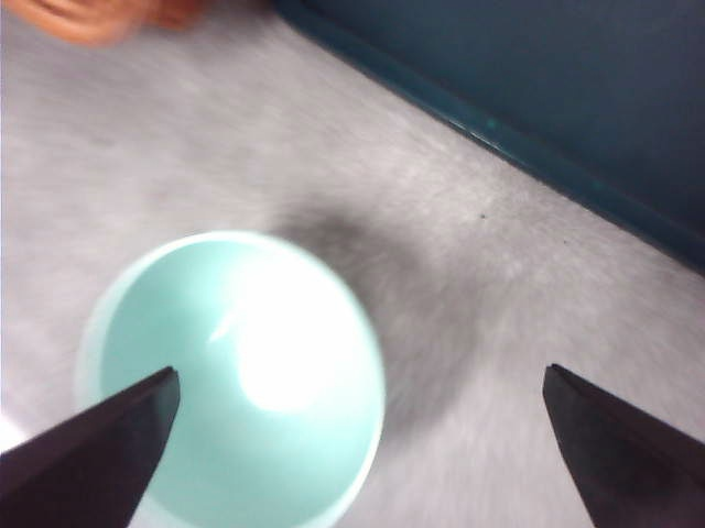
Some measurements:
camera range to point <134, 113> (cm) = 25.3
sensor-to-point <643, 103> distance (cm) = 19.2
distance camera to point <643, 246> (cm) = 19.7
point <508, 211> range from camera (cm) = 20.9
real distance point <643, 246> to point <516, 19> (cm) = 10.5
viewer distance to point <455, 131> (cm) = 21.4
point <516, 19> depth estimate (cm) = 20.3
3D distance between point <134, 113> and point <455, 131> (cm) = 16.1
